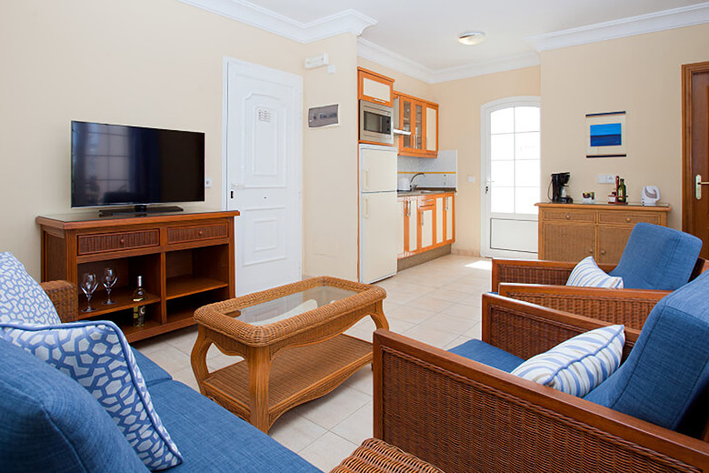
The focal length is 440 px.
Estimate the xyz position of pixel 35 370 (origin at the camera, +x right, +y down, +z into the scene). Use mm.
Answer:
(-430, 181, 591)

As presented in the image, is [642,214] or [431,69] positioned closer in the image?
[642,214]

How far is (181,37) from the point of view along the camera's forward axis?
11.9 ft

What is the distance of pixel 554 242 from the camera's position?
4.66 m

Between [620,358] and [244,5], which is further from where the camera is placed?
[244,5]

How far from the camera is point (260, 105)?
426 cm

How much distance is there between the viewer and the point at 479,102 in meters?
6.24

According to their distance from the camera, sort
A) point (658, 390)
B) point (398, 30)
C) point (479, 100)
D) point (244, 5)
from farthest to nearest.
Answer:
point (479, 100) > point (398, 30) > point (244, 5) > point (658, 390)

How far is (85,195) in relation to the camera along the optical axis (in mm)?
2881

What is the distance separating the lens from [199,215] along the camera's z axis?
3201 mm

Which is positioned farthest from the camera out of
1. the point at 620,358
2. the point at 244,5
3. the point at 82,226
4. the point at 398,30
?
the point at 398,30

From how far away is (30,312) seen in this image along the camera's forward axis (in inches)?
53.6

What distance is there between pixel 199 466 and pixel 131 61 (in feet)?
10.6

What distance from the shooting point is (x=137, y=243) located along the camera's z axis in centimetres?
288

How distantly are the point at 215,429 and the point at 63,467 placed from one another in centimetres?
71

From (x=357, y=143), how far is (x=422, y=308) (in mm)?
1825

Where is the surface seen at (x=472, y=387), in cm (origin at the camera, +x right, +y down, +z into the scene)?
(32, 42, 121)

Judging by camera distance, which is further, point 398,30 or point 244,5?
point 398,30

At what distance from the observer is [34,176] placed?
2.90 metres

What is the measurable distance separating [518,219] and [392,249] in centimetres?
212

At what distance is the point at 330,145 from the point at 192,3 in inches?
69.2

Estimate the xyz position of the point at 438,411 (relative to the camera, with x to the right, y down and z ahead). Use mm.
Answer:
(250, 520, 1300)

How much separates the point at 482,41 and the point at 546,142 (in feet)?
4.60
